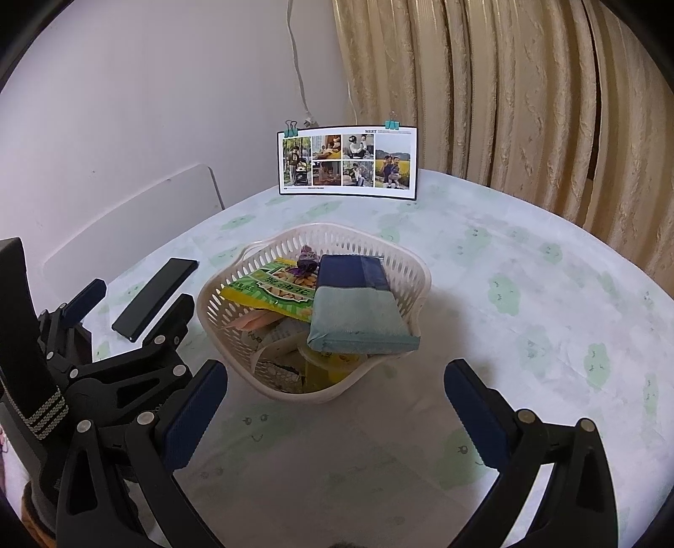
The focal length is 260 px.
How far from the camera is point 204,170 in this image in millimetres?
793

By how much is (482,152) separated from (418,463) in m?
0.900

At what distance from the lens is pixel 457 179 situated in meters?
0.452

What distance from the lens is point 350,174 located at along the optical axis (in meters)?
0.472

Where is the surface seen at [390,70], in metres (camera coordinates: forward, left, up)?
(0.768, -0.226, 0.886)

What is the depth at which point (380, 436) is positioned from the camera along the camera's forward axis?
0.171 metres

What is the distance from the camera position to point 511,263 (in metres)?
0.298

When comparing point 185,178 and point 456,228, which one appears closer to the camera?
point 456,228

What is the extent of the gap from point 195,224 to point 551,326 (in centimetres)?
105.7

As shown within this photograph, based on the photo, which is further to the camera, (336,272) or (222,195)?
(222,195)

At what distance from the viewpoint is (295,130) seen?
464 mm

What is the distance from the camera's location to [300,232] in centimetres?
26.9

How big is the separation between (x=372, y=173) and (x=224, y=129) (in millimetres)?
681

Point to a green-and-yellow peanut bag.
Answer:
[280,291]

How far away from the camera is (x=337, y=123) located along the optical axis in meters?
1.059

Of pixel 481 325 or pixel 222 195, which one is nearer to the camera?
pixel 481 325

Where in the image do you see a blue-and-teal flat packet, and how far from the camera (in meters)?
(358, 304), 0.157 meters

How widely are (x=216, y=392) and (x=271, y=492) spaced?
0.121m

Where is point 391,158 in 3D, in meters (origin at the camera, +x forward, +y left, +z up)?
(0.433, -0.105, 0.239)

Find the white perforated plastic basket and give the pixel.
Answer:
[392,253]
